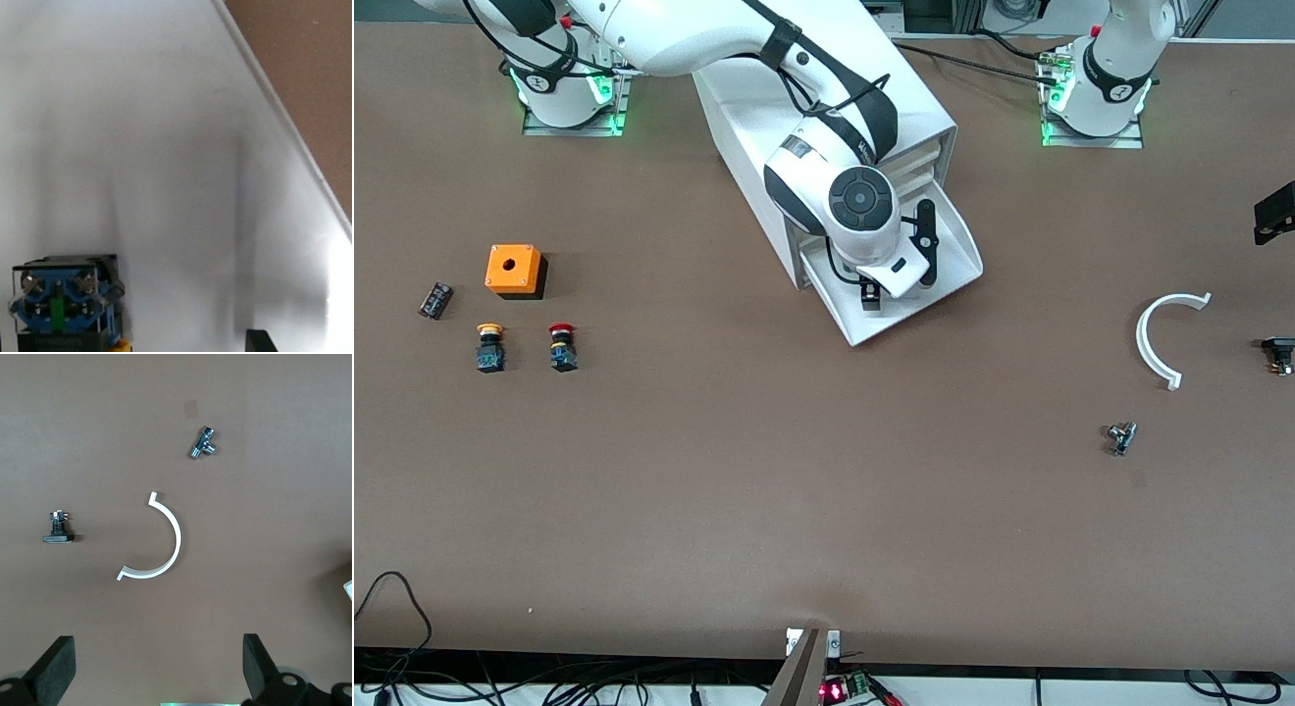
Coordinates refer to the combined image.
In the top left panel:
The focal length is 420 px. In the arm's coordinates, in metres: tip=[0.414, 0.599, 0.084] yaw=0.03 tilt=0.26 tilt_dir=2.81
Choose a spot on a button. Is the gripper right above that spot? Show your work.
Button: pixel (66, 342)
Spot straight below the gripper: (126, 339)
Offset right in the image ≈ -0.017 m
Offset up in the image ≈ 0.006 m
Image right, in the arm's axes = (cos(yaw), sin(yaw)) = (cos(0.03), sin(0.03)) = (1.000, 0.030)
Image up, in the arm's axes = (-sin(yaw), cos(yaw)) = (-0.030, 1.000)
Move = offset right · image right + offset up · image up = -0.017 · (1.000, 0.030) + 0.006 · (-0.030, 1.000) = (-0.017, 0.005) m
New position = tip + move = (0.414, 0.599) + (-0.017, 0.005) = (0.397, 0.604) m
Distance to move = √((-0.017)² + 0.005²) = 0.018 m
Lined up (within 0.02 m)? 0.018 < 0.02, so yes
